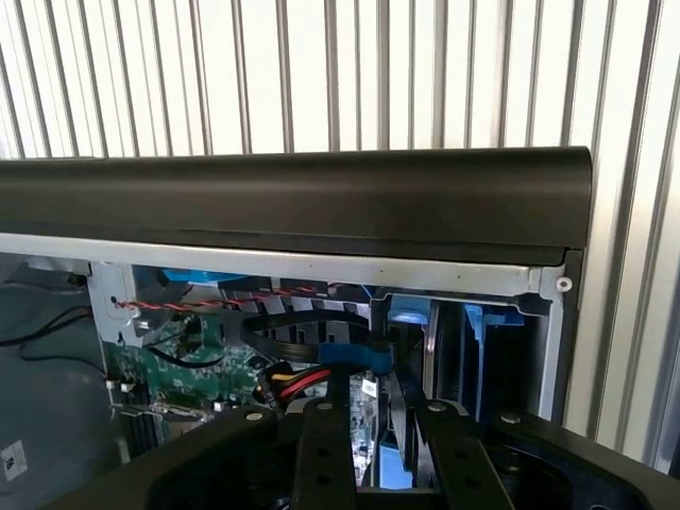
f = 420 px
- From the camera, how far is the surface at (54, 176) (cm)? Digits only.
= 21
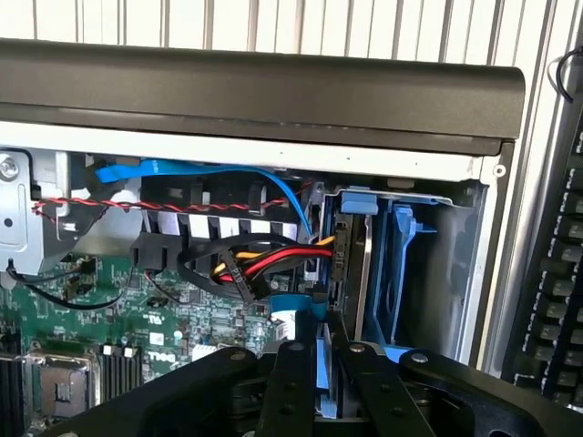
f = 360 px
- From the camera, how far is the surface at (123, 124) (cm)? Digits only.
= 16
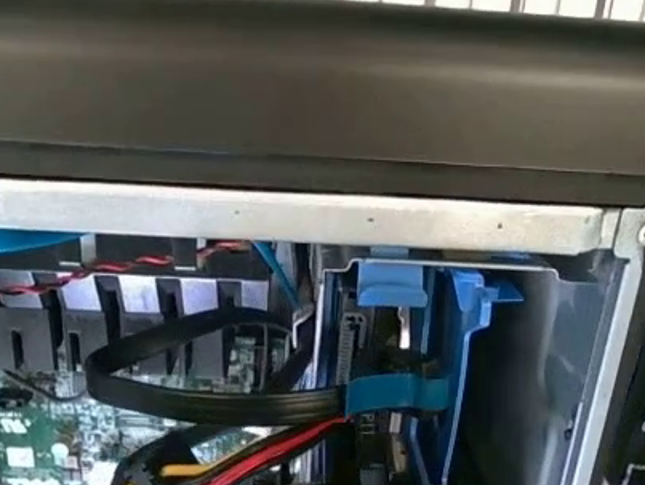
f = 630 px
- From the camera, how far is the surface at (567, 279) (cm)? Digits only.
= 16
